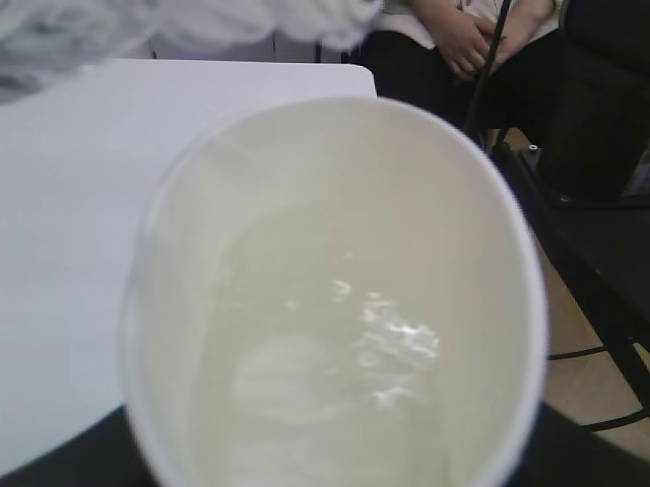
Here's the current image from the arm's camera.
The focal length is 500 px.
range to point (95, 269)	36.1 cm.
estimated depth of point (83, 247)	37.7 cm.
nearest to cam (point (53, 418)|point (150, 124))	Point (53, 418).
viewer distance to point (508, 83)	108.2 cm.
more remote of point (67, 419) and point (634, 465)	Point (67, 419).
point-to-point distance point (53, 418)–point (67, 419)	0.8 cm.
